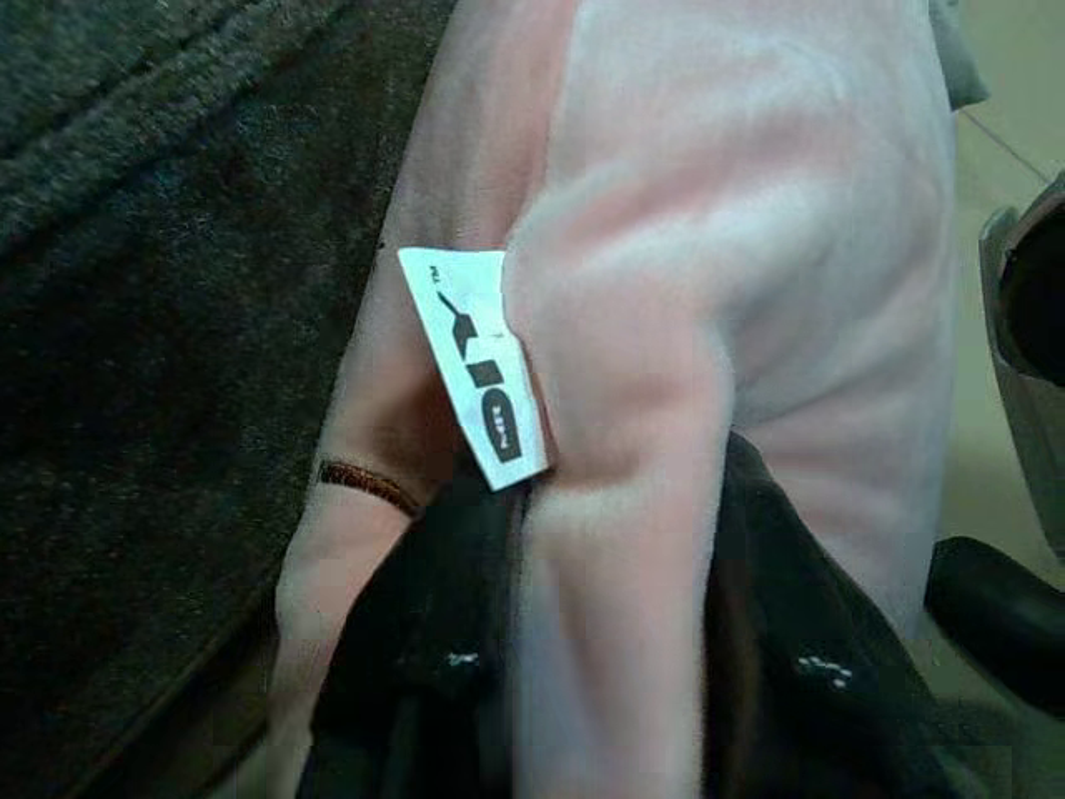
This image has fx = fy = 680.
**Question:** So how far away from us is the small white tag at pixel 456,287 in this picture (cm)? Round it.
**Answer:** 9 cm

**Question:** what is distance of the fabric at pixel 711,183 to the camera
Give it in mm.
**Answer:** 93 mm

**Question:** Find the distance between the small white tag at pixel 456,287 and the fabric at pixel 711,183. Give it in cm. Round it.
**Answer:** 4 cm

